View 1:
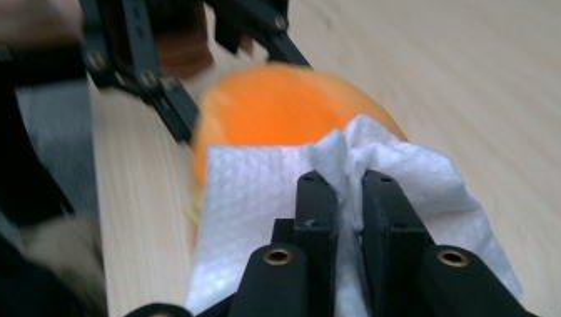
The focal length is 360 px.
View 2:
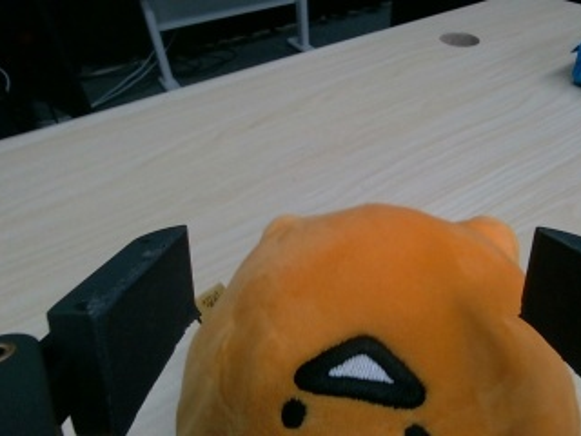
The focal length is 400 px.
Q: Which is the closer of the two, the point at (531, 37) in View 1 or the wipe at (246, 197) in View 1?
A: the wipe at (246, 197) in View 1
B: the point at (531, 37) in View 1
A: A
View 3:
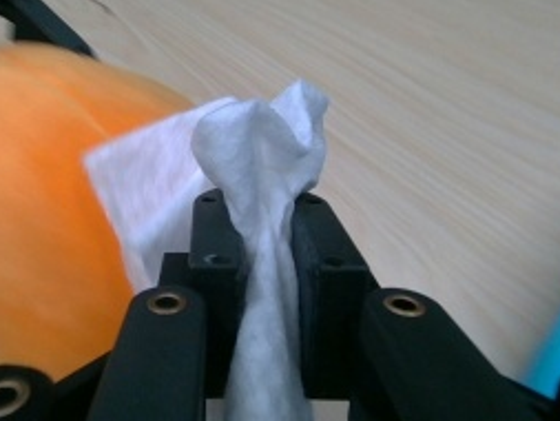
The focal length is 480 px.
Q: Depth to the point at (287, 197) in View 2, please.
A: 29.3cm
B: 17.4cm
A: A
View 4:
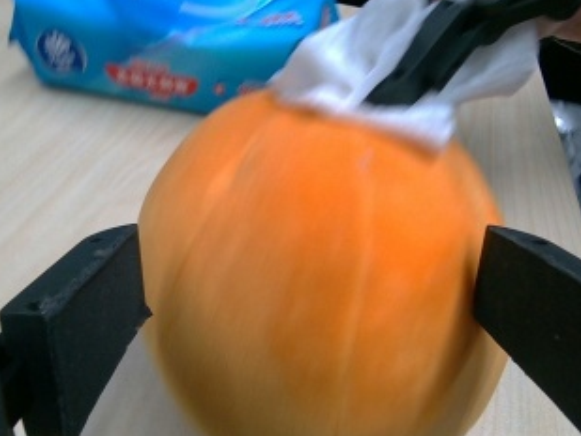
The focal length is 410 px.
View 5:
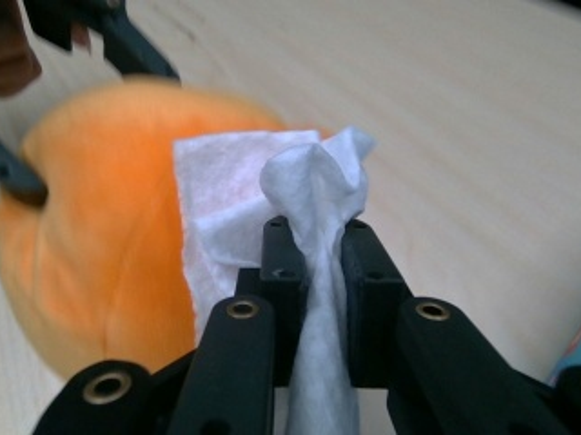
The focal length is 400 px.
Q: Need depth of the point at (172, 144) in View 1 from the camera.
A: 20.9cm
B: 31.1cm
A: B
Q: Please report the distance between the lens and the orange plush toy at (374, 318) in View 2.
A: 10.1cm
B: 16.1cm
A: A
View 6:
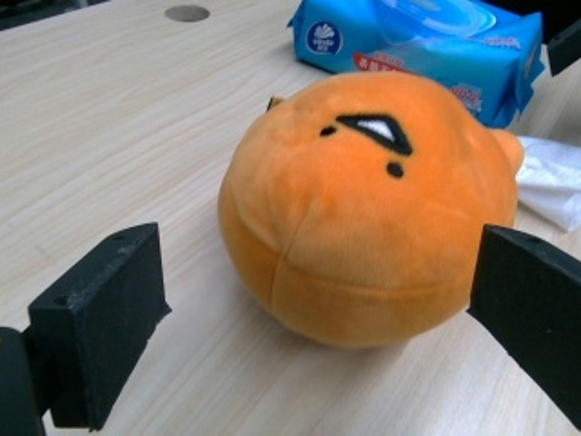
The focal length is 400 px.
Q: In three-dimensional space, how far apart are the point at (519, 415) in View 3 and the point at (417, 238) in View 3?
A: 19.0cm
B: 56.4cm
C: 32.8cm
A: A
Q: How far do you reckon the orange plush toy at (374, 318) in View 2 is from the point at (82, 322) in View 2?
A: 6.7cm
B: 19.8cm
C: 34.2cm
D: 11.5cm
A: A
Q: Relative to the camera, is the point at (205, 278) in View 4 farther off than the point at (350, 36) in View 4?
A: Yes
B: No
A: B
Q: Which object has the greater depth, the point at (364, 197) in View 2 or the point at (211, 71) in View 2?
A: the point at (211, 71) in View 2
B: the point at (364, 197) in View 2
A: A
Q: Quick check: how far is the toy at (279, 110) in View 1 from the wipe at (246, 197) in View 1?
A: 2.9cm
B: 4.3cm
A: B
